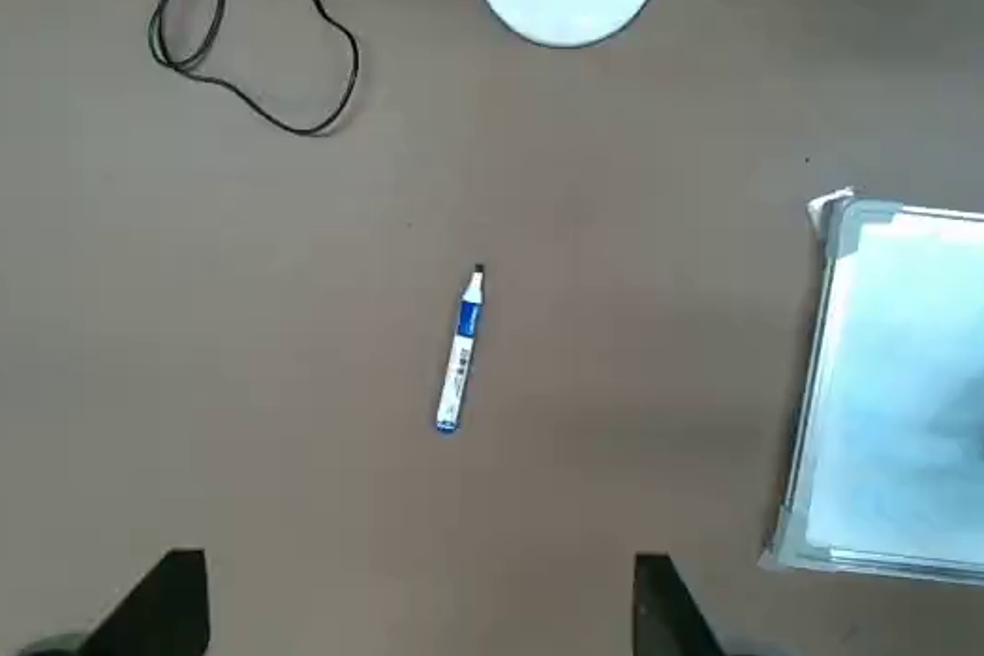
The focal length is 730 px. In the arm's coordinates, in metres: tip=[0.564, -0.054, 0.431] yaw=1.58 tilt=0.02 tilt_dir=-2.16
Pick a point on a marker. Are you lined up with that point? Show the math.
Marker: at (470, 303)
Where the gripper would land: (471, 331)
Gap right in the image ~ 0.000 m
Gap up in the image ~ 0.022 m
Image right, in the arm's axes = (cos(yaw), sin(yaw)) = (cos(1.58), sin(1.58)) = (-0.009, 1.000)
Image up, in the arm's axes = (-sin(yaw), cos(yaw)) = (-1.000, -0.009)
Move = gap right * image right + gap up * image up = 0.000 * (-0.009, 1.000) + 0.022 * (-1.000, -0.009) = (-0.022, 0.000) m
New position = tip + move = (0.564, -0.054) + (-0.022, 0.000) = (0.542, -0.054) m
Distance to move = sqrt((-0.022)**2 + 0.000**2) = 0.022 m
Lined up (within 0.02 m)? 0.022 >= 0.02, so no
